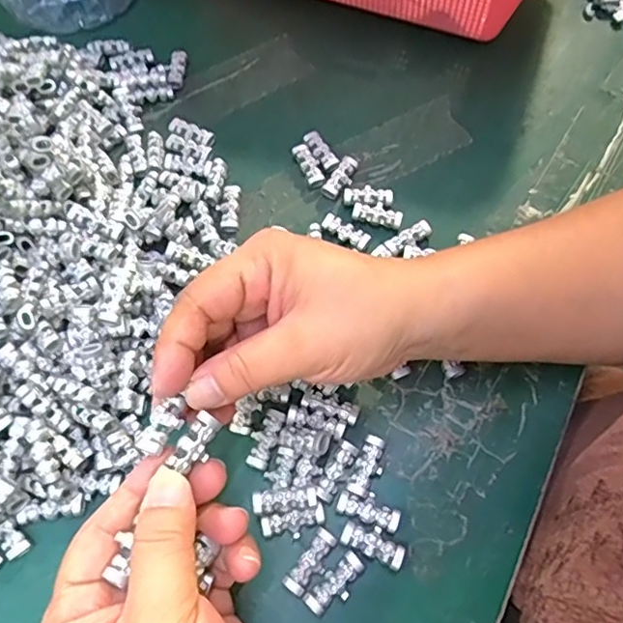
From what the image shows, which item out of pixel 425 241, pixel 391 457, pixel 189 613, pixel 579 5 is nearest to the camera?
pixel 189 613

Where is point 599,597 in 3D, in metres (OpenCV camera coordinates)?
(0.094, 0.094, 0.189)

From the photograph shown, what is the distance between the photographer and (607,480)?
21.9cm

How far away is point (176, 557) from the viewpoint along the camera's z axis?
201 mm

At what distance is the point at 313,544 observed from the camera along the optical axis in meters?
0.267

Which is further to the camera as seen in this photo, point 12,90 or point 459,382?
point 12,90

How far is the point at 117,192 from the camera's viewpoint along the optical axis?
0.346m

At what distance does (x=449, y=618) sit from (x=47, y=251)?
0.271m

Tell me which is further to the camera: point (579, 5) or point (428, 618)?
point (579, 5)

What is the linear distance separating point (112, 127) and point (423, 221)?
20.6 cm

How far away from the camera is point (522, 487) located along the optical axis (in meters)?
0.285

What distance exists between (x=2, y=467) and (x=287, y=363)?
6.00 inches

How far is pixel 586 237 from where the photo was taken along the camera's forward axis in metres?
0.270

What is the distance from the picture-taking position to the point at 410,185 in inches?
14.26

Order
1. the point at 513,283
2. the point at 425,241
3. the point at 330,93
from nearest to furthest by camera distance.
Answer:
1. the point at 513,283
2. the point at 425,241
3. the point at 330,93

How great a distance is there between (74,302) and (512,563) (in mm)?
249

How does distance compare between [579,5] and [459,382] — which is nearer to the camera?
[459,382]

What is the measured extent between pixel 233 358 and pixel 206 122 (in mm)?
213

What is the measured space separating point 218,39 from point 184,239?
0.579 feet

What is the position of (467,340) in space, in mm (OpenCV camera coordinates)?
(71, 13, 260)

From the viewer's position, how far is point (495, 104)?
0.392 meters

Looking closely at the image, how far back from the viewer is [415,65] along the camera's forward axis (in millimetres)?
401

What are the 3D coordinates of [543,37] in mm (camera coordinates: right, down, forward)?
(170, -201, 420)
